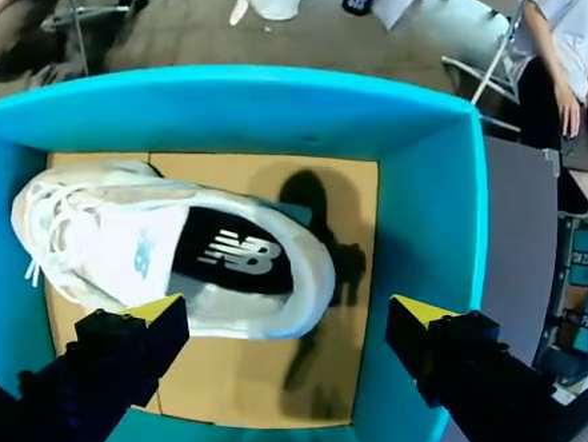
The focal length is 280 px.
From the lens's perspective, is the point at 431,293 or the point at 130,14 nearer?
the point at 431,293

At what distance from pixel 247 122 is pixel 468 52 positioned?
5.223ft

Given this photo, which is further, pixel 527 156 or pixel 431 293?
pixel 527 156

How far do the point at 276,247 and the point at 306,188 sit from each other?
7.2cm

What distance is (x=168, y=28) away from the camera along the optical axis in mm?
961

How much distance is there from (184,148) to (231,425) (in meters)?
0.285

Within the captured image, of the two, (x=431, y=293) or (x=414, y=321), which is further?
(x=431, y=293)

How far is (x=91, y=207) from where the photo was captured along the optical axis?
140mm

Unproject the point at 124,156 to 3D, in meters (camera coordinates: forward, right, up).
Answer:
(0.226, -0.161, 0.058)

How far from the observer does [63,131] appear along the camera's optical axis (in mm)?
152

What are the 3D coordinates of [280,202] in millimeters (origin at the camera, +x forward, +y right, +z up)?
(239, -11, 16)

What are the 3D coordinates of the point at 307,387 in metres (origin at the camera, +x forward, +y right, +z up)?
(0.246, 0.014, -0.168)

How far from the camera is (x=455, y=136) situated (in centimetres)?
12.8

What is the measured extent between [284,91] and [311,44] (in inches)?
44.89

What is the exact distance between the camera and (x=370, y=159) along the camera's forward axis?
240 mm

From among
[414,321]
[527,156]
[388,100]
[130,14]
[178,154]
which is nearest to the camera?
[414,321]

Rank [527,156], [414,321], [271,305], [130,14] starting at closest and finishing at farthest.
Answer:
[414,321], [271,305], [527,156], [130,14]

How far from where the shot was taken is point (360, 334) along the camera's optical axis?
0.250 m

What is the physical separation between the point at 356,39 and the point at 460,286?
1253mm

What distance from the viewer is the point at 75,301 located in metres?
0.129

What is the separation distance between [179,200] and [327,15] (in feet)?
4.247

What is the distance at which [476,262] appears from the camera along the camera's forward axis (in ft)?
0.374

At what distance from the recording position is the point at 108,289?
0.435 ft
